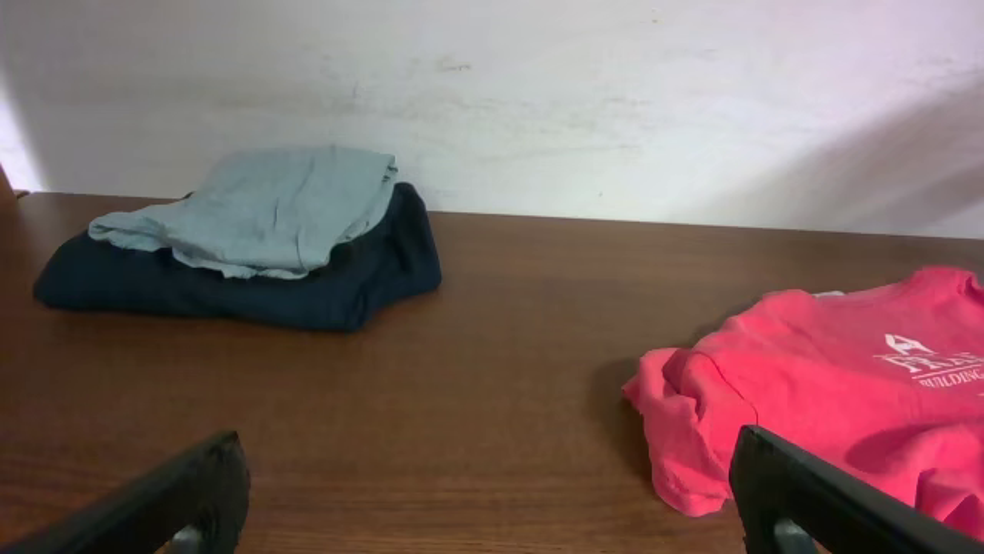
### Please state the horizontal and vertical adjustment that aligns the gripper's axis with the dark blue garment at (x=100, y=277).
Left 31.3 centimeters / down 10.2 centimeters

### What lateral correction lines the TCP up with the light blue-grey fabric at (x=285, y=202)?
Left 18.0 centimeters

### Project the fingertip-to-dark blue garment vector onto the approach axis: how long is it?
28.3 centimeters

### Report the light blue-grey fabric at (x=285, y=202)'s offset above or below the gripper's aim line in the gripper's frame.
Down 5.9 centimeters

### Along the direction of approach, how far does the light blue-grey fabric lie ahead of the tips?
34.6 centimeters

